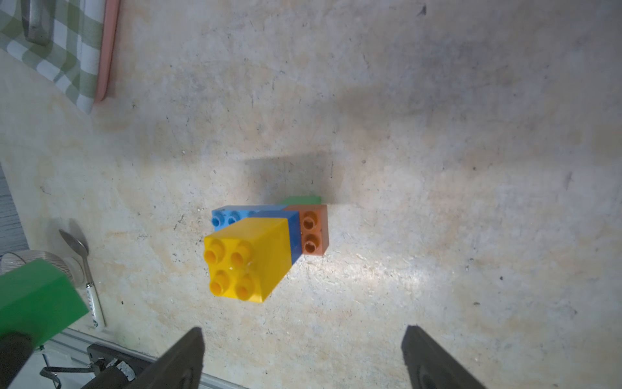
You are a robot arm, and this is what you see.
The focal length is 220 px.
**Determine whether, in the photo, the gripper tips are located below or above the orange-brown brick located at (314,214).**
below

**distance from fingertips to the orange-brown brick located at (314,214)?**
74 mm

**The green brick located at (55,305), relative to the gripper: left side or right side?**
left

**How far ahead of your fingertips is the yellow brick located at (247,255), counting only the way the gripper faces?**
23 mm

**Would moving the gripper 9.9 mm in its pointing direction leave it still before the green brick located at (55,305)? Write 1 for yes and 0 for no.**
1

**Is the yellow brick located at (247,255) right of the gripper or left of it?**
left

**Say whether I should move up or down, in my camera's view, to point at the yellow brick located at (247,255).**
up

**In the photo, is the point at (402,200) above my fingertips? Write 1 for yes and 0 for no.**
1

